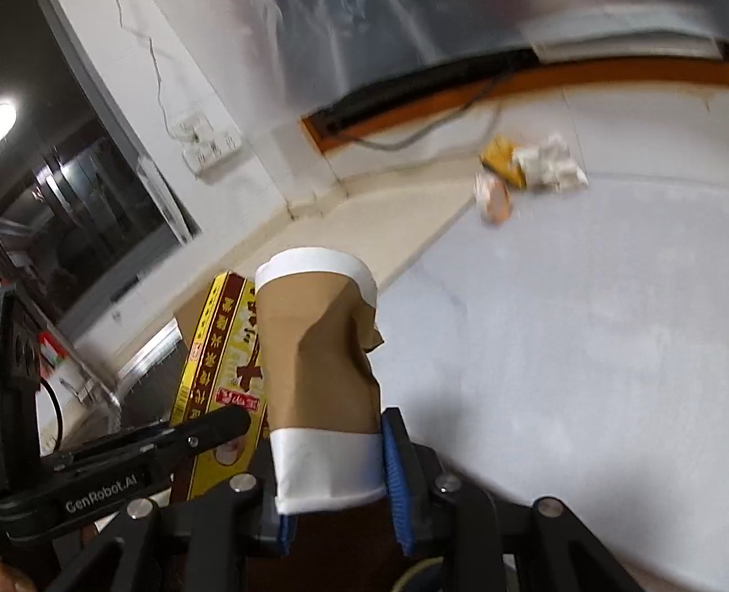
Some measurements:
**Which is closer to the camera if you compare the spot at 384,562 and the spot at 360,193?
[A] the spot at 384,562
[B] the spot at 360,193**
A

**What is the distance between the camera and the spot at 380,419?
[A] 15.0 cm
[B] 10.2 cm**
B

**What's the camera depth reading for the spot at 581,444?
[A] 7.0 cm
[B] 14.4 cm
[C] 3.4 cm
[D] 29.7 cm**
B

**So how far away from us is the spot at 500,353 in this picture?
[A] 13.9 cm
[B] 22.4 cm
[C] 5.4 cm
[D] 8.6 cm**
B

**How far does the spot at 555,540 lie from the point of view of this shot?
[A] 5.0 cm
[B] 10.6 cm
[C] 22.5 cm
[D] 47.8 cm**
A

